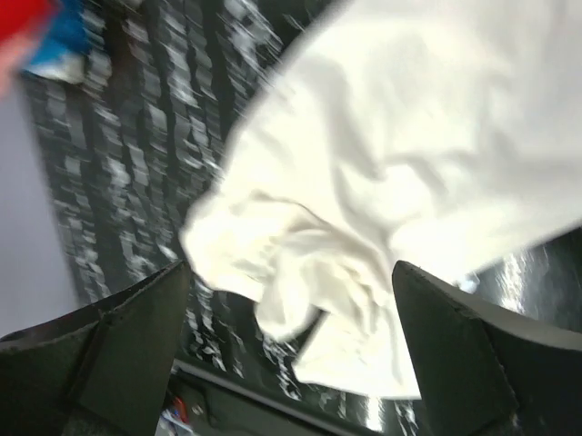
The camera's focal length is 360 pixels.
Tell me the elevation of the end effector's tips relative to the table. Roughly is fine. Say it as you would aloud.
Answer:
twenty centimetres
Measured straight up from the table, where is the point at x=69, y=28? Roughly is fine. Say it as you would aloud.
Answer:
three centimetres
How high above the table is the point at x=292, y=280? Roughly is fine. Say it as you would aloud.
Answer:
four centimetres
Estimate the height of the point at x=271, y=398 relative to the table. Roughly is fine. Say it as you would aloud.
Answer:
zero centimetres
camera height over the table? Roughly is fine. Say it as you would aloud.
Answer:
thirty-two centimetres
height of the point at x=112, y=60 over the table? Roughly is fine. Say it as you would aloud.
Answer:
zero centimetres
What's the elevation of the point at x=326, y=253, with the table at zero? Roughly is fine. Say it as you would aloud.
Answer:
three centimetres
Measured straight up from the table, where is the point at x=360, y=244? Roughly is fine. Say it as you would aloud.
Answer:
two centimetres
